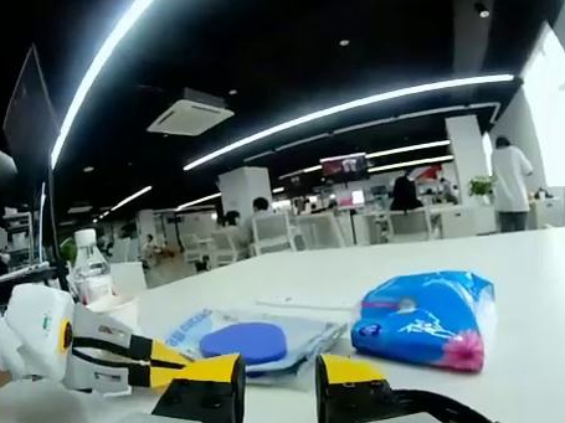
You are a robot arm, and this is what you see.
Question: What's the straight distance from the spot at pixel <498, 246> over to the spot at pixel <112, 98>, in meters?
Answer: 3.7

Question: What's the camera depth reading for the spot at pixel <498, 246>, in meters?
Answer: 0.5

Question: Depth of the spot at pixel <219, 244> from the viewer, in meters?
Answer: 3.8

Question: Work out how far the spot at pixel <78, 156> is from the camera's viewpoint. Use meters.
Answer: 3.6

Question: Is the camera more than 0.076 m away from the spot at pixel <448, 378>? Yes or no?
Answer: yes

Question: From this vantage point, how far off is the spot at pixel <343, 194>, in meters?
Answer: 3.4

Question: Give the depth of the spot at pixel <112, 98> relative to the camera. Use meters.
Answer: 2.6

